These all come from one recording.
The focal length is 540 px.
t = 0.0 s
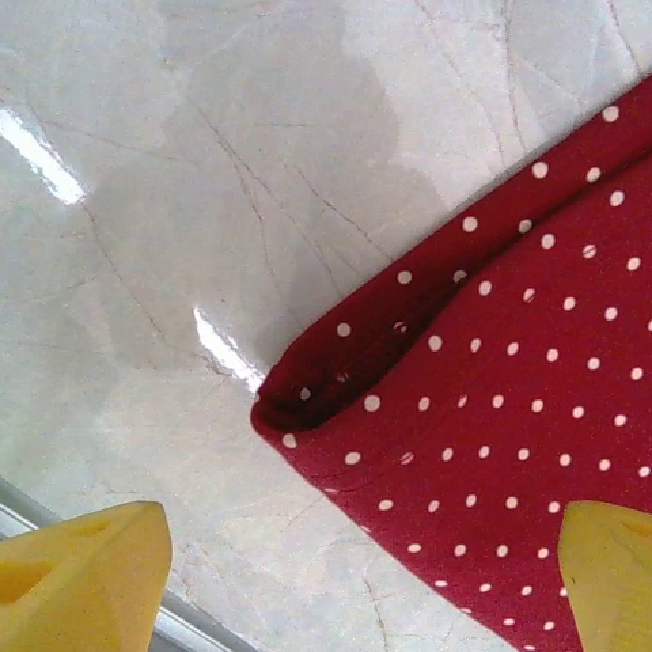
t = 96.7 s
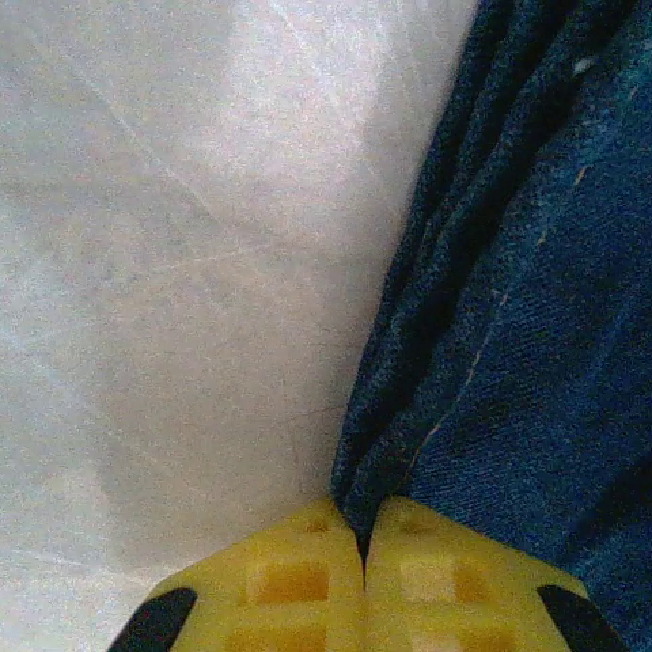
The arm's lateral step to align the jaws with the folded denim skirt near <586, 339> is 4 centimetres right.
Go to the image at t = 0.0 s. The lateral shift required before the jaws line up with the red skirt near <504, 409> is 3 centimetres right.
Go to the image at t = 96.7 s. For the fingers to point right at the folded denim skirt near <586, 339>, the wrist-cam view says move up.
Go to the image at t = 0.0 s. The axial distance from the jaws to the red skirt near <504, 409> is 3 centimetres.
